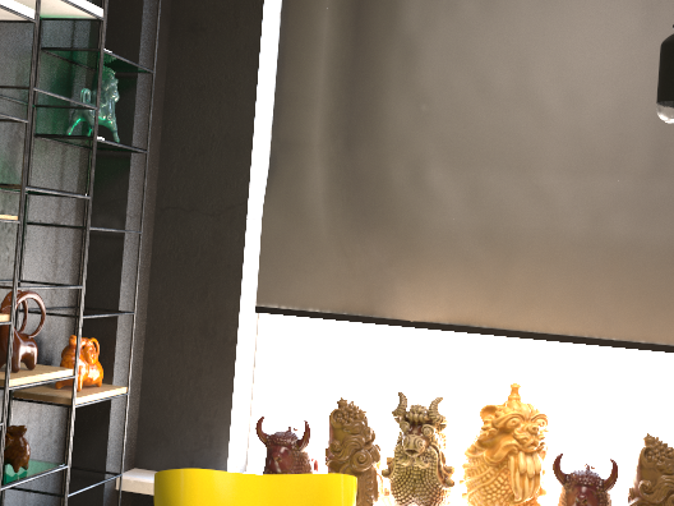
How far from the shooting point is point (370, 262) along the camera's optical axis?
4.77 metres

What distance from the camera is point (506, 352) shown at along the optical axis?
4.91 metres

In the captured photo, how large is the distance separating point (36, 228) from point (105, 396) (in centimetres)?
73

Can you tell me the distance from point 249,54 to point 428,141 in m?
0.89

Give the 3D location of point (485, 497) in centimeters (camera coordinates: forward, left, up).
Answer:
(397, -51, -85)

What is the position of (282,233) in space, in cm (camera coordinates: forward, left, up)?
(486, 24, 9)

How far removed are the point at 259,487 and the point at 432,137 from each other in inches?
70.3

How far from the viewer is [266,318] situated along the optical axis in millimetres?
5172

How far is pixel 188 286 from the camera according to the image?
16.3ft

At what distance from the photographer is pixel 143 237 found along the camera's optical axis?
16.1ft

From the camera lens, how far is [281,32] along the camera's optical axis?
4905 millimetres

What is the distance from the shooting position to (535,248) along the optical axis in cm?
460

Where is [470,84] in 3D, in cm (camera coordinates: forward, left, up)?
(468, -55, 69)

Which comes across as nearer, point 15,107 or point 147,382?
point 15,107

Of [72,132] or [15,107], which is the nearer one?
[15,107]

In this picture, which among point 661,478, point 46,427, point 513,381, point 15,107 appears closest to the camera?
point 661,478

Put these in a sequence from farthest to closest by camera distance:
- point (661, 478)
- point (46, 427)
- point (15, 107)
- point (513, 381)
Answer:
point (513, 381), point (46, 427), point (15, 107), point (661, 478)

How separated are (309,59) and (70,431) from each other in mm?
1863

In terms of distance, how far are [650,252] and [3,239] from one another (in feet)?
8.16

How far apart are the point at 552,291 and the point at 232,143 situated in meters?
1.50

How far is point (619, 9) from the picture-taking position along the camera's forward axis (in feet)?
14.9

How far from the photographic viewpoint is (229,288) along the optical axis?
492cm

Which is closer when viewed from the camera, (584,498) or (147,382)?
(584,498)
